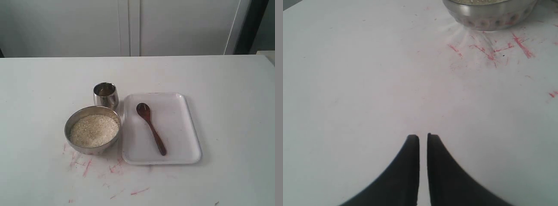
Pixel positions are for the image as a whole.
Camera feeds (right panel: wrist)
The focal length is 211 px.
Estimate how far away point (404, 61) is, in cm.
39.9
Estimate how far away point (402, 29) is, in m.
0.45
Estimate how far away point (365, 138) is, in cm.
32.7
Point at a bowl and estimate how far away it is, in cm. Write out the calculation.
Pixel: (489, 14)
Edge pixels: (452, 15), (528, 15)
Size in the image = 528 - 452 = 76 px
Real size ~ 11.9 cm
Depth = focal length * real size / size in the image = 211 * 11.9 / 76 = 33.0 cm
